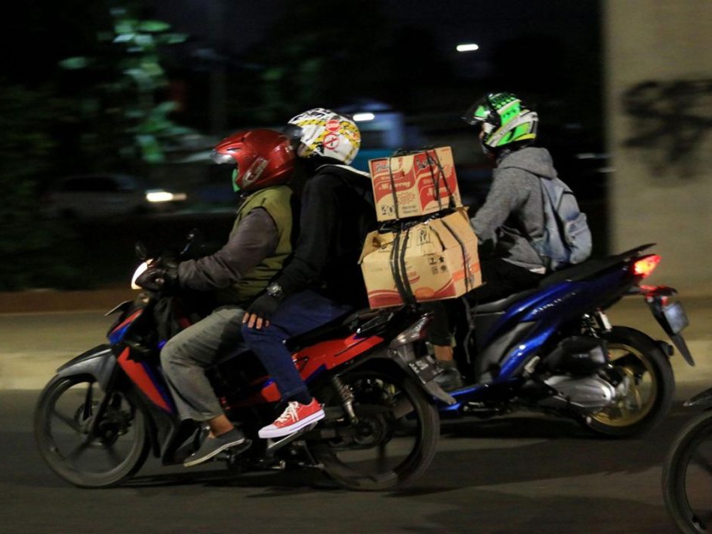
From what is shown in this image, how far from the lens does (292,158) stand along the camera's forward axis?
1149 centimetres

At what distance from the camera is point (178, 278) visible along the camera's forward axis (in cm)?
1112

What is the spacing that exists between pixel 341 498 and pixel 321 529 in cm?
109

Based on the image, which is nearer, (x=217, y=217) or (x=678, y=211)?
(x=678, y=211)

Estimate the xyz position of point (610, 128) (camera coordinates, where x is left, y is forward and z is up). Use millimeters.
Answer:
(-2155, 20244, 1173)

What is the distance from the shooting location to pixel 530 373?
41.6ft

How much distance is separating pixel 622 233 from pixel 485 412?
7.62m

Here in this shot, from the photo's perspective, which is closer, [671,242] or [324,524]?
[324,524]

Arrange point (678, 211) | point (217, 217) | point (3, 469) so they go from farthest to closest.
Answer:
point (217, 217)
point (678, 211)
point (3, 469)

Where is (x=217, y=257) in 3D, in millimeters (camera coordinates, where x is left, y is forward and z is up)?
(641, 11108, 44)

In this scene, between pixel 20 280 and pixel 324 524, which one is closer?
pixel 324 524

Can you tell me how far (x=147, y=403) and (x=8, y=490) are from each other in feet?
3.01

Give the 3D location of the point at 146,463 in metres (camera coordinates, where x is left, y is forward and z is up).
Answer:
(1.12, 12.80, -1.05)

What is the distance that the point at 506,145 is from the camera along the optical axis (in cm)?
1308

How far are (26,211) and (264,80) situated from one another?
1405 cm

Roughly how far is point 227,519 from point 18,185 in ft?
40.0

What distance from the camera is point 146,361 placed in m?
11.5

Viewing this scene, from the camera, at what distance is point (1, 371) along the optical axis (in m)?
17.3

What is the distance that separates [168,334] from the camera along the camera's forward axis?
1150 centimetres

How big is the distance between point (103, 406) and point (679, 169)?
915 centimetres

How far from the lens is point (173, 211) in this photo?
32296mm

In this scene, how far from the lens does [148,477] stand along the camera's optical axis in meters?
12.3

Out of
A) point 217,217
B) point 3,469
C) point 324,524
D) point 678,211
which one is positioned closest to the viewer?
point 324,524
